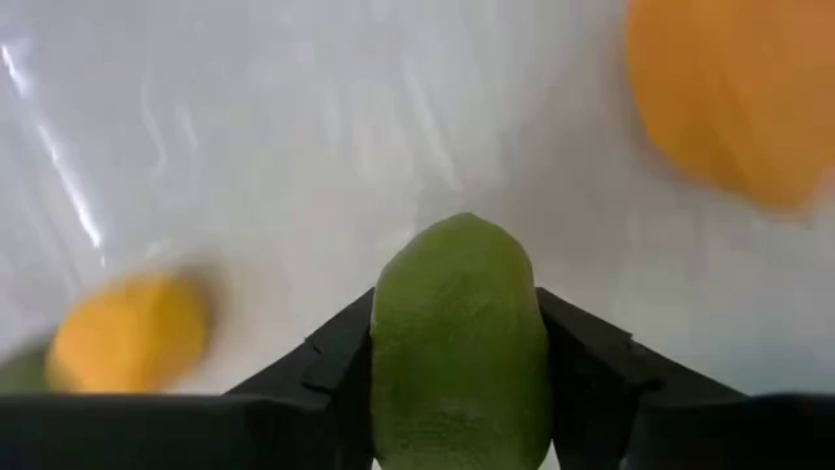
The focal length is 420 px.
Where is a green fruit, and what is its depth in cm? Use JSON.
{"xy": [459, 337], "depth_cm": 7.8}
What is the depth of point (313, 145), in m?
0.164
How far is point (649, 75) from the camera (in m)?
0.102
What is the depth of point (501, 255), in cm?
8.9
